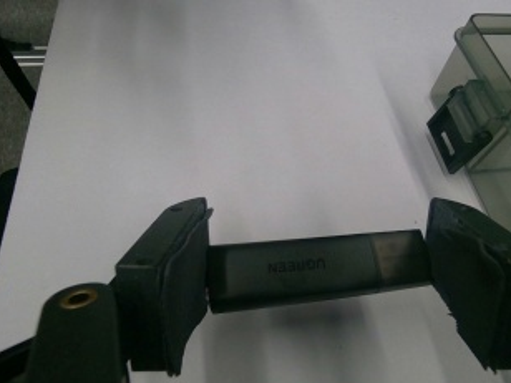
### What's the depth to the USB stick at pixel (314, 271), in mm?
86

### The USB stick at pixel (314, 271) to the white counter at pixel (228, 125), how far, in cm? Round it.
9

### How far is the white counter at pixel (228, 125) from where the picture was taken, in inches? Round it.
6

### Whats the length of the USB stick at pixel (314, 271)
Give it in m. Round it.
0.05

